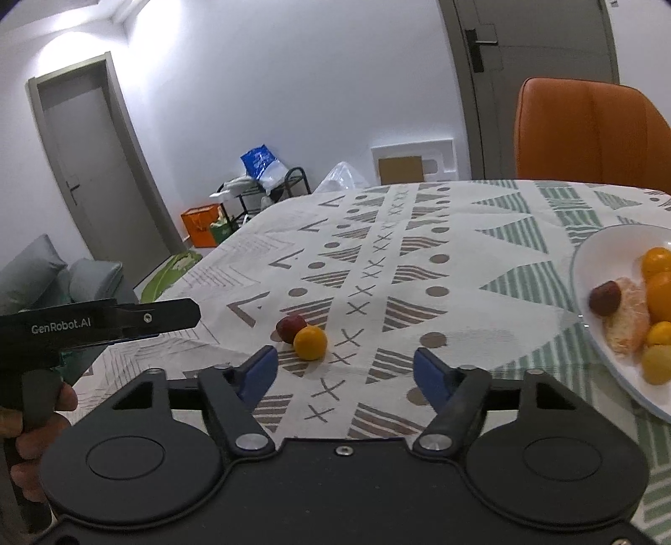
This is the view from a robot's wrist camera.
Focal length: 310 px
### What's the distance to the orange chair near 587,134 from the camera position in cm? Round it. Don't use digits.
forty-seven centimetres

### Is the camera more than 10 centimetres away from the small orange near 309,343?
yes

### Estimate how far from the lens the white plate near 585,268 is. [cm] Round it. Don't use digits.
seventeen centimetres

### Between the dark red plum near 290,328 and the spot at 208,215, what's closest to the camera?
the dark red plum near 290,328

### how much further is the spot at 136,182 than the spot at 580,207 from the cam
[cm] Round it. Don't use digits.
one hundred eighty-seven centimetres

